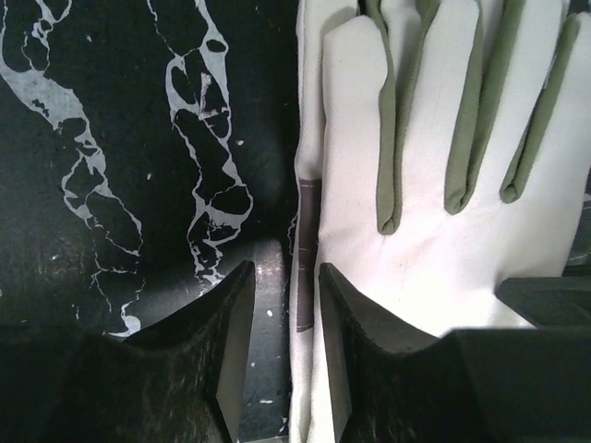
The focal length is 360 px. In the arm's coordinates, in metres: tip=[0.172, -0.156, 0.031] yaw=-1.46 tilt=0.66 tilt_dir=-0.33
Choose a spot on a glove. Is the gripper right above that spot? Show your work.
Glove: pixel (456, 161)
Where the gripper would land: (271, 251)
Gap right in the image ≈ 0.076 m
Gap up in the image ≈ 0.042 m
Image right, in the arm's axes = (cos(yaw), sin(yaw)) = (cos(-1.46), sin(-1.46)) = (0.111, -0.994)
Image up, in the arm's axes = (-sin(yaw), cos(yaw)) = (0.994, 0.111)
Move = gap right × image right + gap up × image up = 0.076 × (0.111, -0.994) + 0.042 × (0.994, 0.111) = (0.050, -0.071) m
Target = tip + move = (0.172, -0.156) + (0.050, -0.071) = (0.222, -0.227) m
Length of the move = √(0.050² + (-0.071)²) = 0.087 m
Lined up (within 0.02 m)? 0.087 ≥ 0.02, so no
